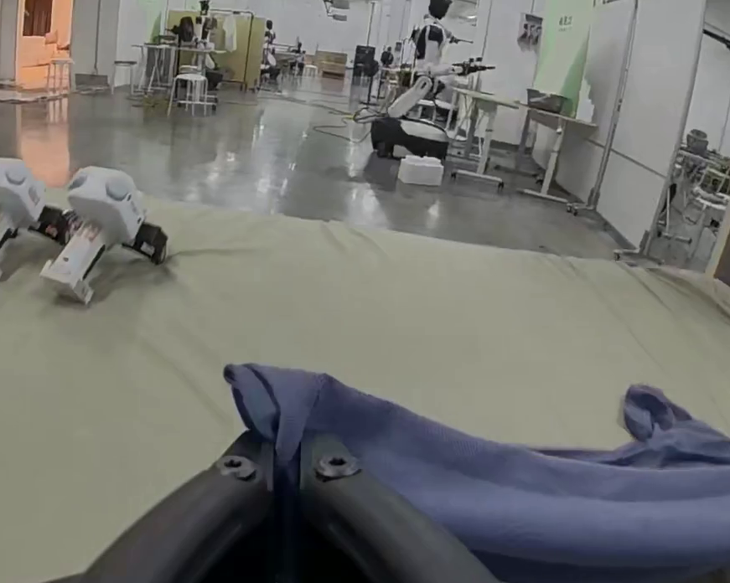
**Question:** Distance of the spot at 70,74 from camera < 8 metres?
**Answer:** yes

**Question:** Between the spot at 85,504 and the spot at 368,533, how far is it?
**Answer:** 0.38 metres

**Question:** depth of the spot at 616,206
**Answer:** 3.11 metres

